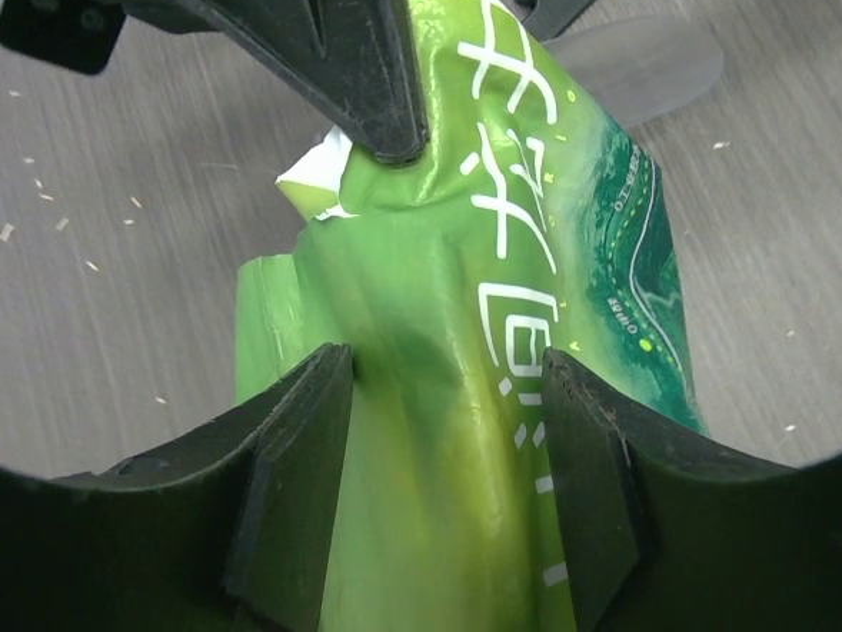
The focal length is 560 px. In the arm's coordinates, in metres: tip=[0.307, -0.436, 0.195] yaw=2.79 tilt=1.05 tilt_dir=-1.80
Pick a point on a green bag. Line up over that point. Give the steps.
Green bag: pixel (478, 256)
Going straight down, the gripper lands at: (446, 360)
Offset right in the image ≈ 0.010 m
Offset up in the image ≈ 0.025 m
Image right, in the arm's axes = (cos(yaw), sin(yaw)) = (cos(2.79), sin(2.79)) = (-0.939, 0.344)
Image up, in the arm's axes = (-sin(yaw), cos(yaw)) = (-0.344, -0.939)
Move = offset right * image right + offset up * image up = 0.010 * (-0.939, 0.344) + 0.025 * (-0.344, -0.939) = (-0.018, -0.020) m
New position = tip + move = (0.307, -0.436) + (-0.018, -0.020) = (0.289, -0.456) m
Distance to move = sqrt((-0.018)^2 + (-0.020)^2) = 0.027 m
Lined up already (within 0.02 m)? 0.027 >= 0.02, so no
